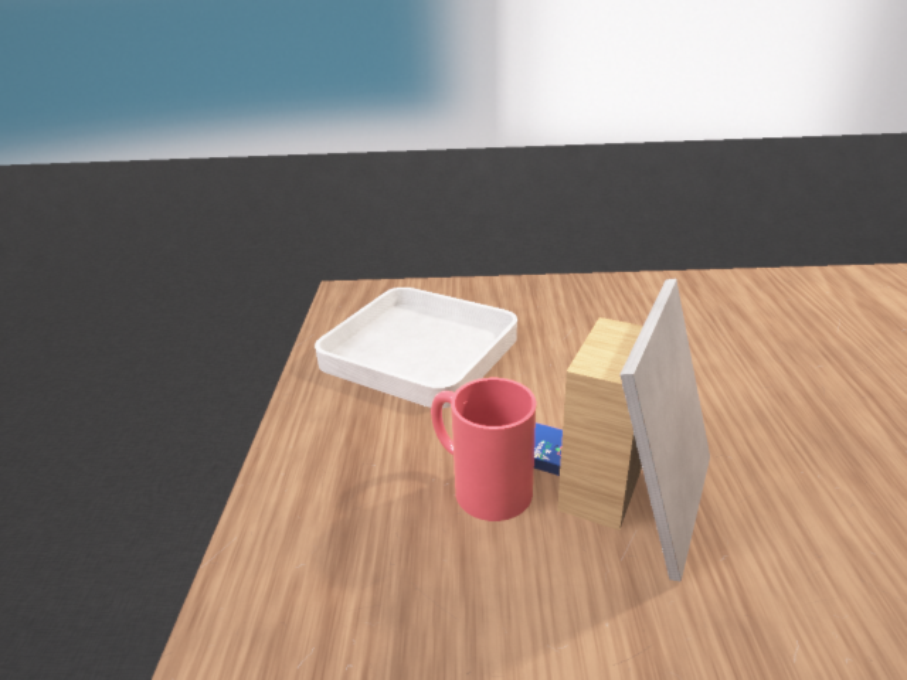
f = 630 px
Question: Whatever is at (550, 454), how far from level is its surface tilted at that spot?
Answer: About 1°.

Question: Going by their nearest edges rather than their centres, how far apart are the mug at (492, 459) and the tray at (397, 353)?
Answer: About 3 inches.

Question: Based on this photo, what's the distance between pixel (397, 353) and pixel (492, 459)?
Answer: About 12 inches.

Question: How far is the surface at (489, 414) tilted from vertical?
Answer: About 0°.

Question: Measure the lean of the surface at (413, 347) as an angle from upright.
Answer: About 90°.

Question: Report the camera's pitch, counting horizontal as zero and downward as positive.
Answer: About 31°.

